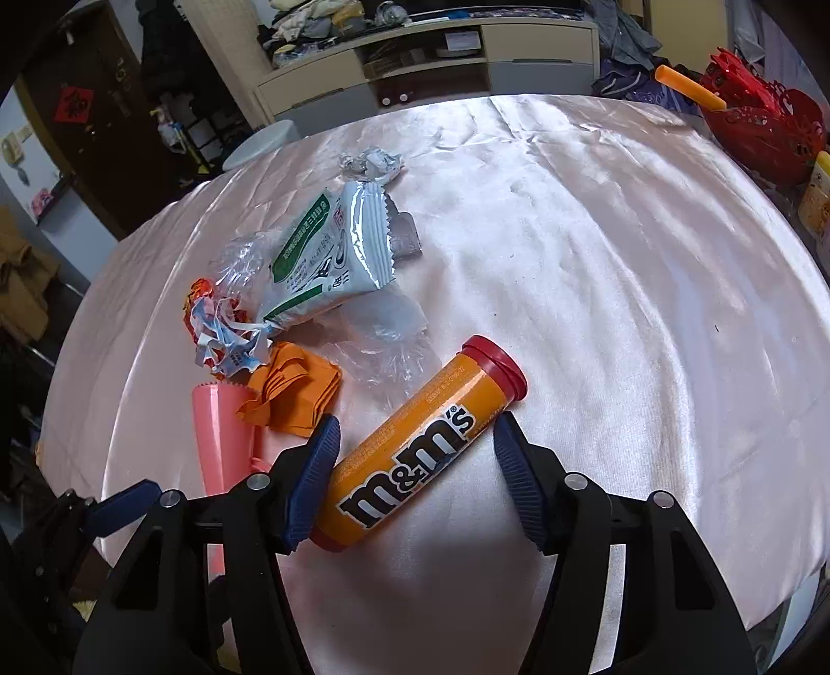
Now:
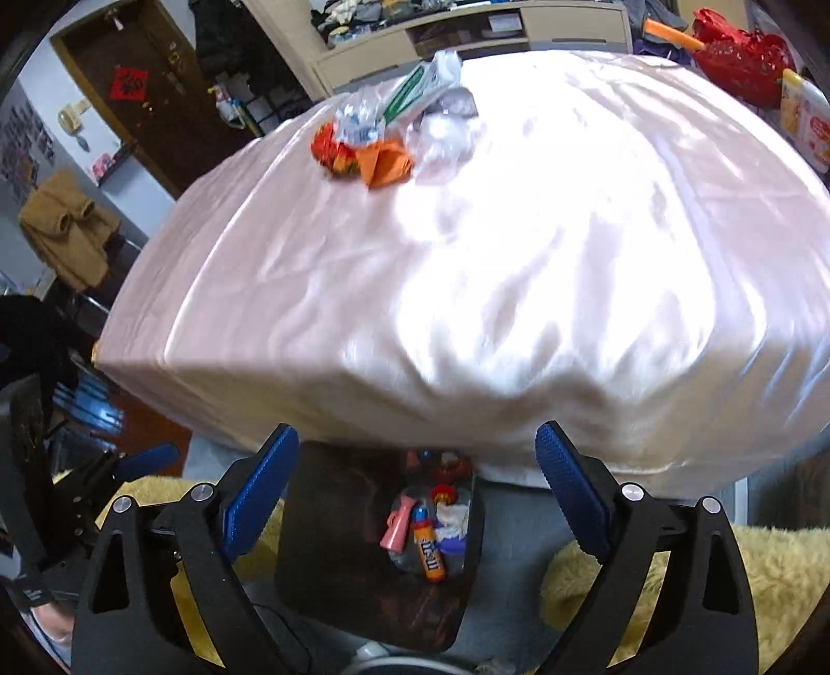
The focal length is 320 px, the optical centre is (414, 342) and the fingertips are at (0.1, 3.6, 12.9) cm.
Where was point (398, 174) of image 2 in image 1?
[309, 420]
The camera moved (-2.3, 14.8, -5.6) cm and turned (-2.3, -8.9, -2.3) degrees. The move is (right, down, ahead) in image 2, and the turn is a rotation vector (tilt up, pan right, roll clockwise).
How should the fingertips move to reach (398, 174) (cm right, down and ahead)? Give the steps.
Same point in image 1: (309, 420)
Lens distortion: too large to triangulate
Depth by eye ≈ 19.7 cm
Right of the camera ≈ -1.0 cm
Down from the camera ≈ -11.4 cm
Offset = (right, down, depth) − fingertips = (-1.0, -11.4, 19.7) − (0.1, 3.6, 12.9) = (-1.1, -15.0, 6.8) cm
Between the fingers? no
